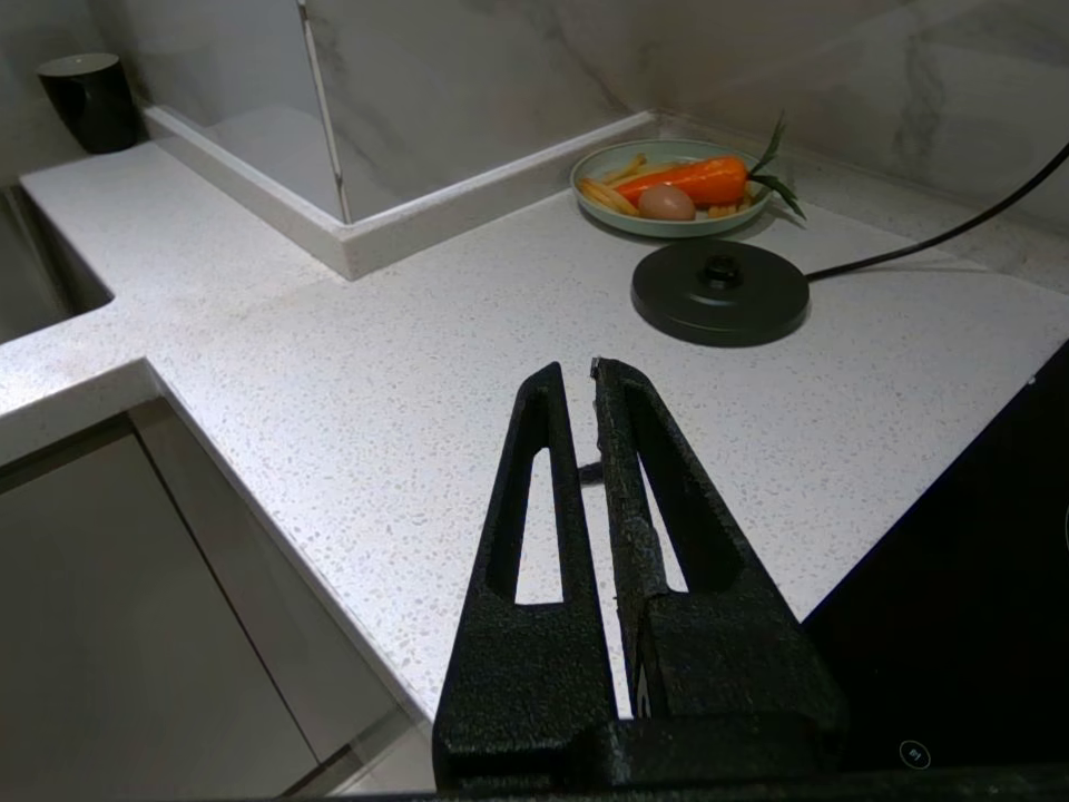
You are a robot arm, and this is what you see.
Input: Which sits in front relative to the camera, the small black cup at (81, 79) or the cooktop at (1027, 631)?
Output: the cooktop
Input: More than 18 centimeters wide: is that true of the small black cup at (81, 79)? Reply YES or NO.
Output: NO
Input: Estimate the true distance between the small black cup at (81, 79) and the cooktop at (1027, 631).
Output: 0.975 meters
